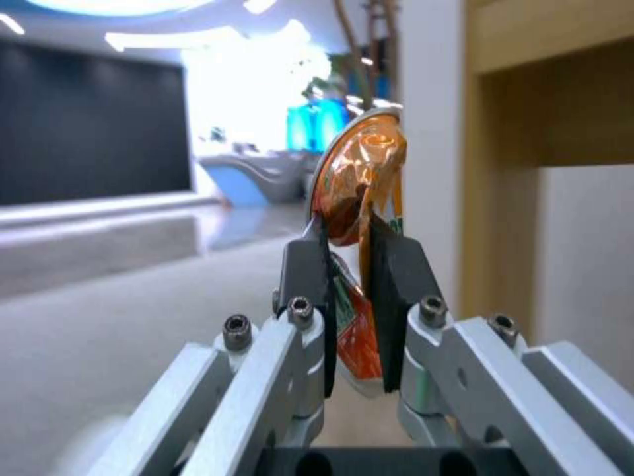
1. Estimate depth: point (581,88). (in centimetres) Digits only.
63.4
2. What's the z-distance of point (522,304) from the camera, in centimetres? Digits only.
74.4
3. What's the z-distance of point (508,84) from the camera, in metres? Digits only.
0.546
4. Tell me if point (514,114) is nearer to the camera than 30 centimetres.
Nope
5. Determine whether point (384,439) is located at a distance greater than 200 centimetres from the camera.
Nope
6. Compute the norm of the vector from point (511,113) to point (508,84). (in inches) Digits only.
1.7
